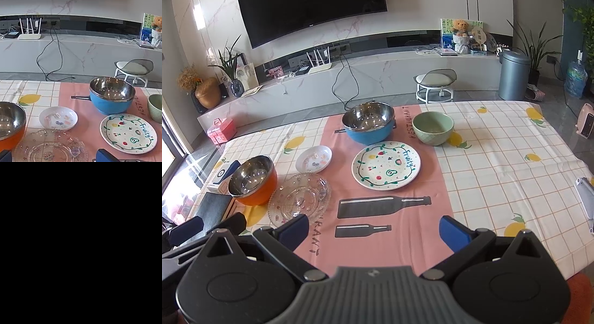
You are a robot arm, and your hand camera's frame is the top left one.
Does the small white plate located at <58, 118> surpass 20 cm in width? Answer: no
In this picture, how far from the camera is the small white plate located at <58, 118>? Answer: 48.4 cm from the camera.
